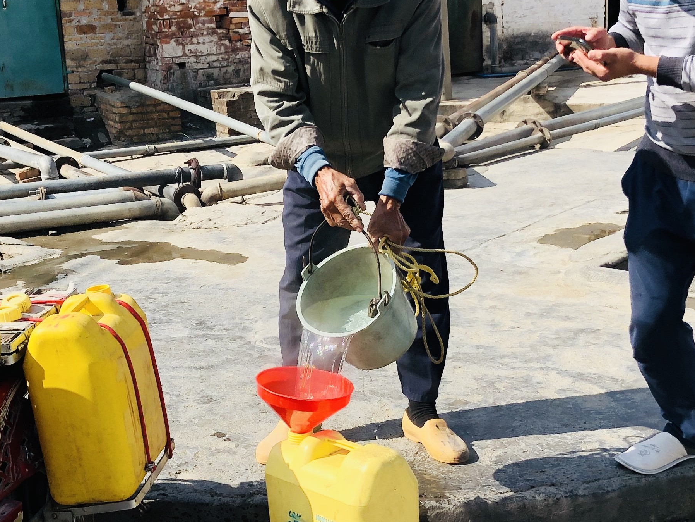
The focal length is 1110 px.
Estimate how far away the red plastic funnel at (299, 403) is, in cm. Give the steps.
Edge pixels: (257, 389), (353, 389)
Actual size ≈ 26.9 cm
Size in pixels = 353 - 257 = 96 px
Distance from the camera = focal length · actual size / size in pixels = 1110 · 26.9 / 96 = 311.0 cm
